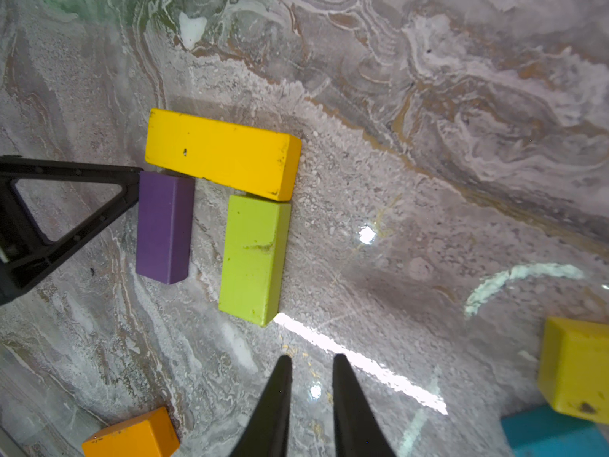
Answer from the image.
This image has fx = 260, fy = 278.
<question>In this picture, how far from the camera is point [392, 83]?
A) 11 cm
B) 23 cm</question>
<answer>A</answer>
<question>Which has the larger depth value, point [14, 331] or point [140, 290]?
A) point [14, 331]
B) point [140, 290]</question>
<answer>A</answer>
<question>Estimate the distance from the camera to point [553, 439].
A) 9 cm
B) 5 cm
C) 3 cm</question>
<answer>A</answer>
